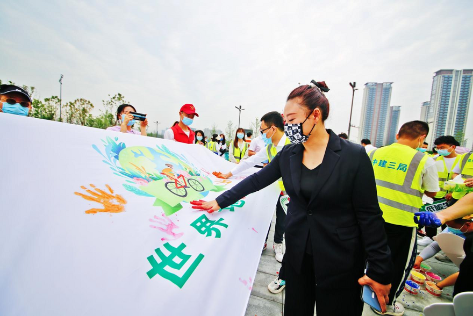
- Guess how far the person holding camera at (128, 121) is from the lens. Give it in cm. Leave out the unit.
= 238
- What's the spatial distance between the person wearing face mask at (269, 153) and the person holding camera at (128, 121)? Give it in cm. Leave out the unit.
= 144
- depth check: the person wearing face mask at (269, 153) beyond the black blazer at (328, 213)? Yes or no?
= Yes.
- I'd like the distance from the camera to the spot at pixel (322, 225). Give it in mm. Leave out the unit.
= 1066
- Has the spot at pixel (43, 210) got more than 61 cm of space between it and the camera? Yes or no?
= Yes.
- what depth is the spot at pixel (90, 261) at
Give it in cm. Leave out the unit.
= 86
